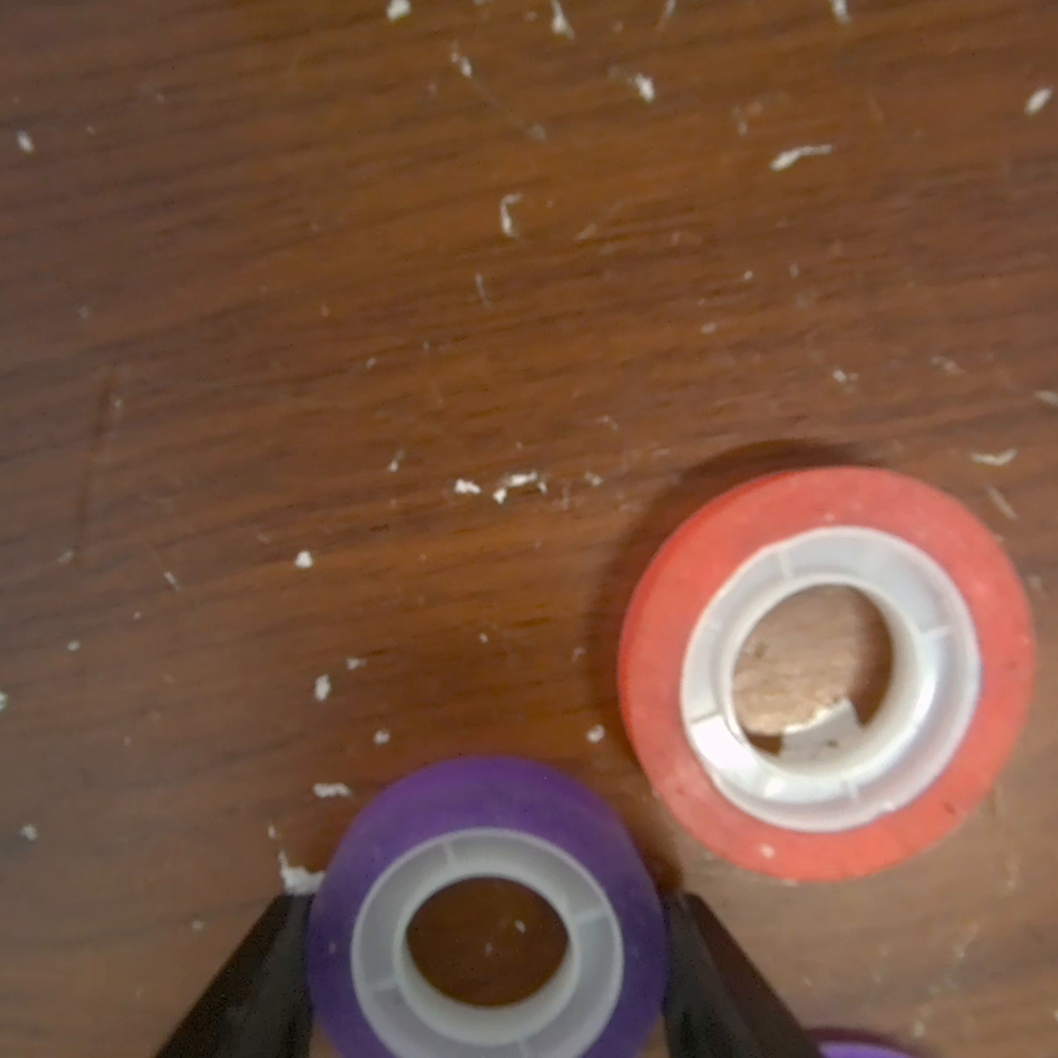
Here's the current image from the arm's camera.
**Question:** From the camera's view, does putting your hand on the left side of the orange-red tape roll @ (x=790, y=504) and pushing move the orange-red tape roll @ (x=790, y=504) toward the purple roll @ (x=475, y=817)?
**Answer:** no

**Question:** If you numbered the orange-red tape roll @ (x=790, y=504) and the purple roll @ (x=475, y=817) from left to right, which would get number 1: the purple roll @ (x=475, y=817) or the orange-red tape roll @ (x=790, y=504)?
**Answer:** the purple roll

